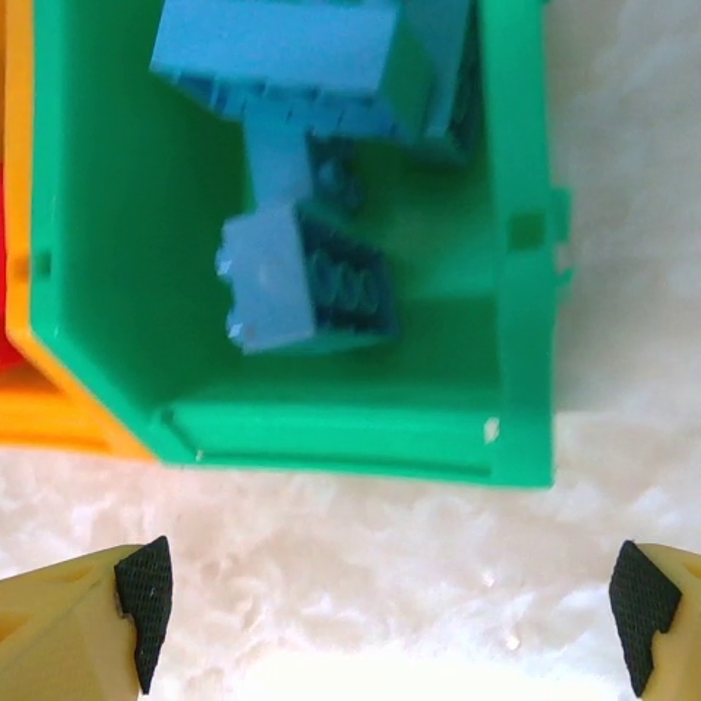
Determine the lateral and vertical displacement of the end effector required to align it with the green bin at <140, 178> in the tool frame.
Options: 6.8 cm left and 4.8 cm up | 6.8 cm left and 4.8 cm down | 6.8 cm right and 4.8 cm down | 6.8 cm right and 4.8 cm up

6.8 cm left and 4.8 cm up

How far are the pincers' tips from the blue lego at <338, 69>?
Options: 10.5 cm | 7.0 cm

10.5 cm

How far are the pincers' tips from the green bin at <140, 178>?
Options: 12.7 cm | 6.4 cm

12.7 cm

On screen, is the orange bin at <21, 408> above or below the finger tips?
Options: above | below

above

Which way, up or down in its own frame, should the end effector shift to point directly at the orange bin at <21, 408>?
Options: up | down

down

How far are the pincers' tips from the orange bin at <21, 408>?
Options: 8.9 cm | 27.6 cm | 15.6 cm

15.6 cm

